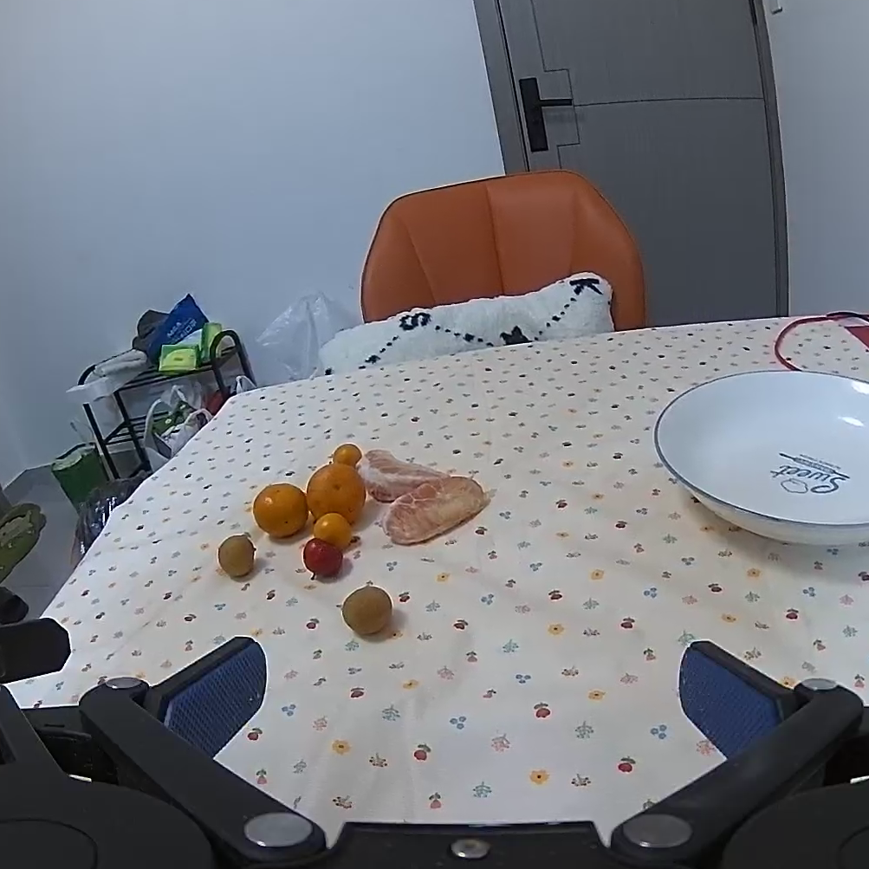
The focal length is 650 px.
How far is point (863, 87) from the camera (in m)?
1.07
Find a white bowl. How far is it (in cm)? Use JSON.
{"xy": [790, 455], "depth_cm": 41.3}
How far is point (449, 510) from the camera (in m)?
0.42
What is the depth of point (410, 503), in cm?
42.1
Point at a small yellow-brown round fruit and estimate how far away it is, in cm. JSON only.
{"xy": [366, 612], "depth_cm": 34.1}
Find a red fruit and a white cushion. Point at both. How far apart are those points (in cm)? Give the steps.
Red fruit: at (319, 557), depth ≈ 39.2 cm
White cushion: at (573, 307), depth ≈ 99.8 cm
Gap across the image ≈ 42.1 cm
Depth gap = 99.8 − 39.2 = 60.6 cm
Straight-line distance = √(gap across the image² + depth gap²) = √(42.1² + 60.6²) = 73.8 cm
